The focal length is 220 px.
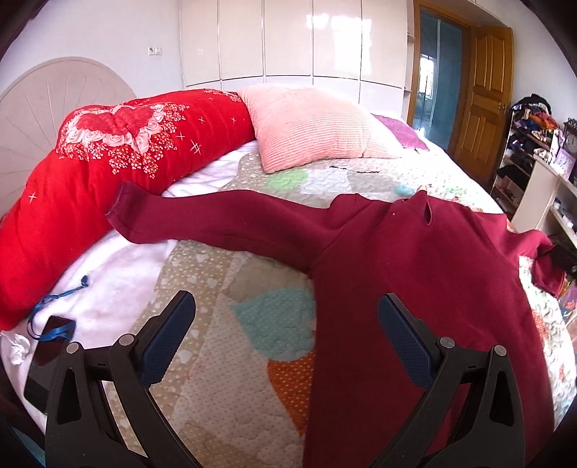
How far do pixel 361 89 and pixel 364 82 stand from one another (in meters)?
0.079

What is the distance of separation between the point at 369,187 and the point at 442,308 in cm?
29.6

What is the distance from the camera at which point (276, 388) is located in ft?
0.508

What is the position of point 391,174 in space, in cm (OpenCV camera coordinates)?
(25.7, -14.8, 47.7)

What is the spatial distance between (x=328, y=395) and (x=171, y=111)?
584 millimetres

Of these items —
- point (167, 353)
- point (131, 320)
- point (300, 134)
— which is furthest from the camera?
point (300, 134)

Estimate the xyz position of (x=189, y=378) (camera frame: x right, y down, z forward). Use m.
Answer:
(-0.085, 0.128, 0.155)

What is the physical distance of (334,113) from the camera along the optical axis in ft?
1.551

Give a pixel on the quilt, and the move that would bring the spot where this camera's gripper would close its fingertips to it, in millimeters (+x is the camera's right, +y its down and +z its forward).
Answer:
[252,346], offset (-29, 67, 56)

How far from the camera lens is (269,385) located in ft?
0.516

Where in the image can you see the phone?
(47, 360)

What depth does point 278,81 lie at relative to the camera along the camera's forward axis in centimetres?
164.0

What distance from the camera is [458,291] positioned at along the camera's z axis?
0.696ft

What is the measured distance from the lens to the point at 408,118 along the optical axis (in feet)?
7.051

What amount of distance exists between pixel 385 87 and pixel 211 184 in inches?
77.37

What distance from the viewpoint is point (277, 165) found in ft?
1.507

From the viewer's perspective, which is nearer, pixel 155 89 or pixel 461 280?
pixel 461 280

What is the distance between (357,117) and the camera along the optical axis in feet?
1.586

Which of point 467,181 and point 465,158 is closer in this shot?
point 467,181
